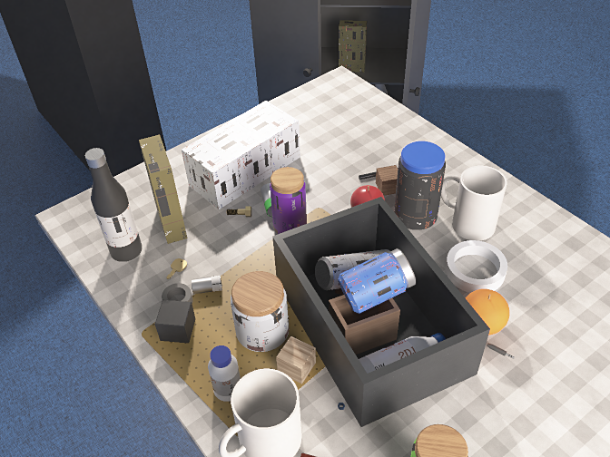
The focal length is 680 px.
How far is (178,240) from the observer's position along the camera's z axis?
125.0cm

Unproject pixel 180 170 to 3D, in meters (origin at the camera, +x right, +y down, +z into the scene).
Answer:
(-0.258, -0.119, 1.388)

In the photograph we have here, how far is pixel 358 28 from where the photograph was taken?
2245mm

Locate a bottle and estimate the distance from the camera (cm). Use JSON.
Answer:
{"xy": [113, 209], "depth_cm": 112.6}

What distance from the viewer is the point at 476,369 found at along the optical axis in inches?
40.43

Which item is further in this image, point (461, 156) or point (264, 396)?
point (461, 156)

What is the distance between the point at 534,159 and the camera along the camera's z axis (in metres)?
2.461

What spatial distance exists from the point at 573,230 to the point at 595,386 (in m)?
0.321

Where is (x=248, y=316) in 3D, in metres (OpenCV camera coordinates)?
(-0.085, 0.133, 1.014)

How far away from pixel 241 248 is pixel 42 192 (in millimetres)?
1463

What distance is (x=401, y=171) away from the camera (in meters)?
1.173

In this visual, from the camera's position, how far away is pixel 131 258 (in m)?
1.220

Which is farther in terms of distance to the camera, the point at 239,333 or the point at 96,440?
the point at 96,440

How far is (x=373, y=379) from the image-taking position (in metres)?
0.903

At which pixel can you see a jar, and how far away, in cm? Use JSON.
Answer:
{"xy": [377, 280], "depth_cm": 98.7}

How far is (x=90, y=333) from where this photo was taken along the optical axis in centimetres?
198.8

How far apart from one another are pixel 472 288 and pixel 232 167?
0.484 m

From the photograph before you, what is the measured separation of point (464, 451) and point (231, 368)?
1.107ft

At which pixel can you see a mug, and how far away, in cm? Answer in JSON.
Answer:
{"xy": [474, 207], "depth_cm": 117.4}

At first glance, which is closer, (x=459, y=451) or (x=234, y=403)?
(x=459, y=451)

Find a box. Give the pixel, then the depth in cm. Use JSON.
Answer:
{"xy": [163, 188], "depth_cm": 115.1}
